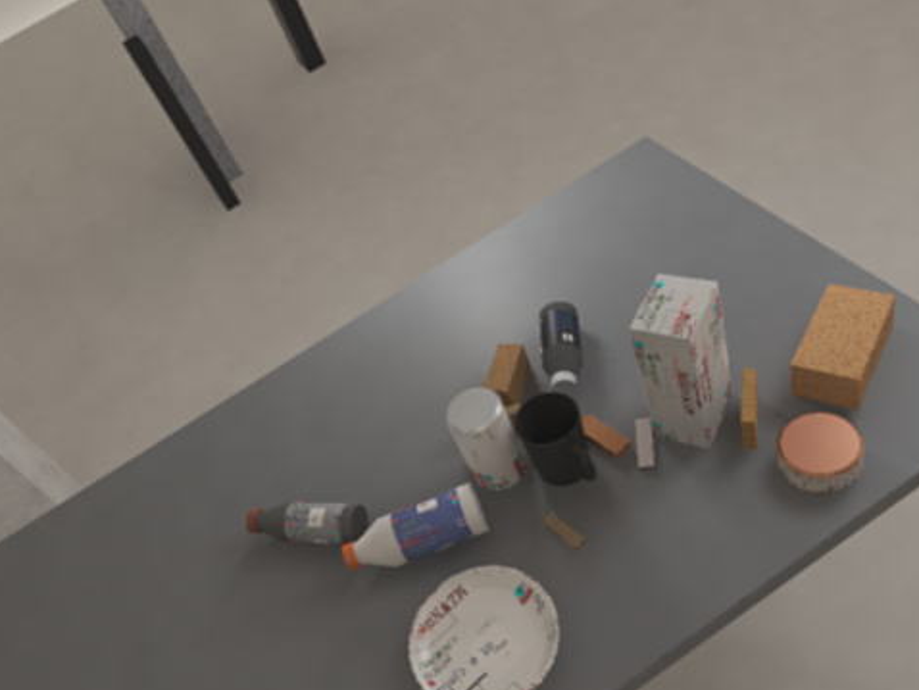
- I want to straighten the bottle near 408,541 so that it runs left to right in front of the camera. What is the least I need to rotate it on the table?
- 14 degrees
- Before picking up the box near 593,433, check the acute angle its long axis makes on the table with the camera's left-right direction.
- 49 degrees
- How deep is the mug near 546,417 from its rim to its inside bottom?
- 8.5 centimetres
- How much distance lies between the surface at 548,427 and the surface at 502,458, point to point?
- 7.7 centimetres
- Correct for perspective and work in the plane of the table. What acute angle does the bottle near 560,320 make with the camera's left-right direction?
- 89 degrees
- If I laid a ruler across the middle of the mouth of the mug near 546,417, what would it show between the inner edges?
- 7.3 centimetres
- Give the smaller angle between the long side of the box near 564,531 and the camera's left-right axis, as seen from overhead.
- 50 degrees
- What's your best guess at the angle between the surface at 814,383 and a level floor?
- 90 degrees
